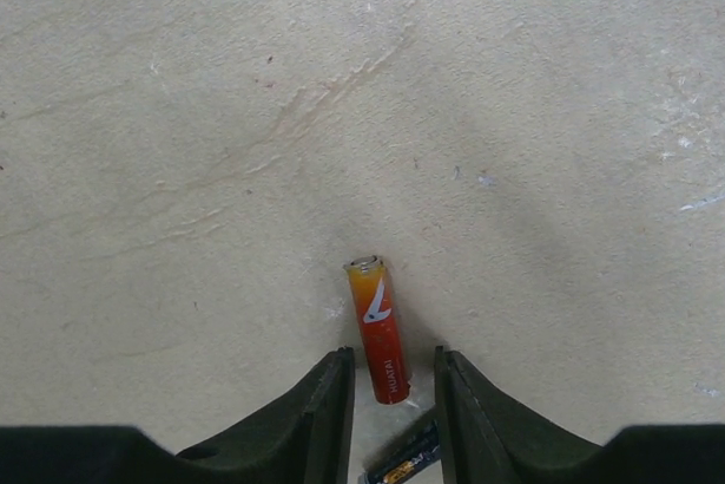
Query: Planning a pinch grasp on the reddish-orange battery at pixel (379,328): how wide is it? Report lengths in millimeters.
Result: 11
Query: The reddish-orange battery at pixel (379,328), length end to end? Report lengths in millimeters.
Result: 44
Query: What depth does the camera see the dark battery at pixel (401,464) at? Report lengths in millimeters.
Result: 154
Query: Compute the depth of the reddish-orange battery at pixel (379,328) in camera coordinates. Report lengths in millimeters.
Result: 143
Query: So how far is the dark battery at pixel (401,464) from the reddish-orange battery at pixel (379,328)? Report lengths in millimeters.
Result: 44
